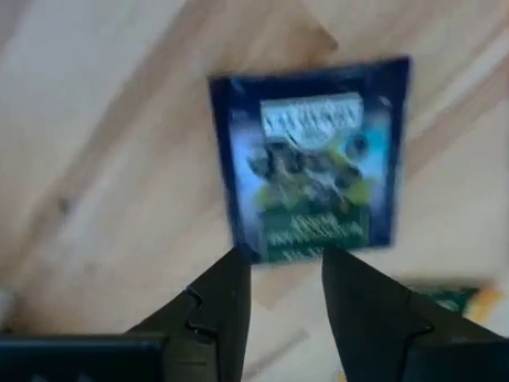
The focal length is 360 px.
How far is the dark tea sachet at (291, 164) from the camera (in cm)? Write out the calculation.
Actual span ≈ 6.3 cm
Edges: (223, 172), (399, 153)
Span in the image = √((399 - 223)² + (172 - 153)²) = 177 px
Distance from the camera = focal length × actual span / span in the image = 360 × 6.3 / 177 = 12.8 cm
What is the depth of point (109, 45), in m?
0.106
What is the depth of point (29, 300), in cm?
14.8
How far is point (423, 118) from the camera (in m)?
0.124
